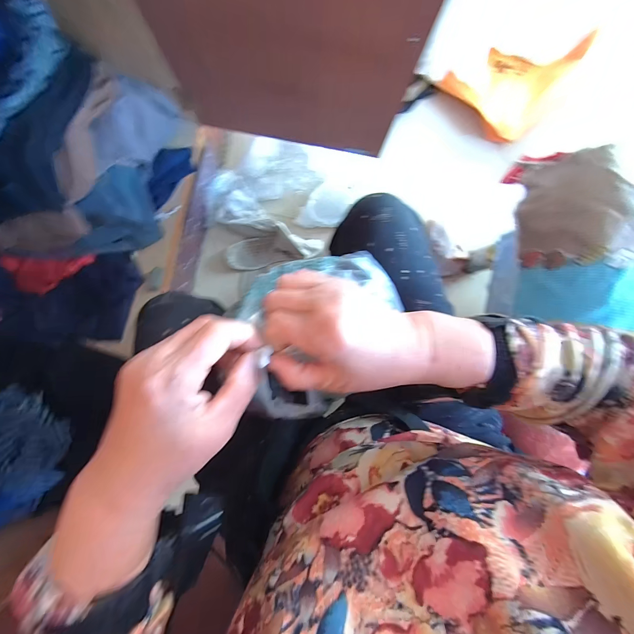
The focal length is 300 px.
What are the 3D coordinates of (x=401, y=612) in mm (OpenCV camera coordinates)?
(51, 179, 179)

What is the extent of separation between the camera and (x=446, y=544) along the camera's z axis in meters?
0.19

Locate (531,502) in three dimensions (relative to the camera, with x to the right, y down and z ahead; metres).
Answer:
(0.140, 0.121, 0.193)

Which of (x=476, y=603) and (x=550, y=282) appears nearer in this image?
(x=476, y=603)

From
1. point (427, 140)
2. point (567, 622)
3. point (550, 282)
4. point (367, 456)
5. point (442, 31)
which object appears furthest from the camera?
point (427, 140)

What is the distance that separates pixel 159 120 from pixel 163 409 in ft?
2.14

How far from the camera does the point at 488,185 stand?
84.5cm

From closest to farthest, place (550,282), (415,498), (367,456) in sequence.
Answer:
(415,498) → (367,456) → (550,282)

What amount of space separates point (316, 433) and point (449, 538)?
0.689ft

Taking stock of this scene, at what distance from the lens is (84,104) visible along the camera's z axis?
0.48 metres

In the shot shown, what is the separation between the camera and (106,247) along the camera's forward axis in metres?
0.60

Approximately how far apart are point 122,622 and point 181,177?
690 mm

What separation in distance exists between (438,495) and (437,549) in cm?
3.5

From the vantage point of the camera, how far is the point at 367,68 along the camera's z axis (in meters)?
0.48

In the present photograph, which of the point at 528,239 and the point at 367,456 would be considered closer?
the point at 367,456

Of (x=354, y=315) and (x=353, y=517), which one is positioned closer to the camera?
(x=354, y=315)

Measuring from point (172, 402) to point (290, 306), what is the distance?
0.292ft

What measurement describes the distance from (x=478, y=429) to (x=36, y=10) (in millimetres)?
815

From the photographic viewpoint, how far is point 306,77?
49.5cm

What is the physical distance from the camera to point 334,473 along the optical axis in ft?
0.95

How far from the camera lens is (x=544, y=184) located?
45.1cm

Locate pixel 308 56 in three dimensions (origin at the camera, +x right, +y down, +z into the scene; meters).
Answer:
(-0.013, -0.423, 0.479)

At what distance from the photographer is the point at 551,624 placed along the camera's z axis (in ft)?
0.47
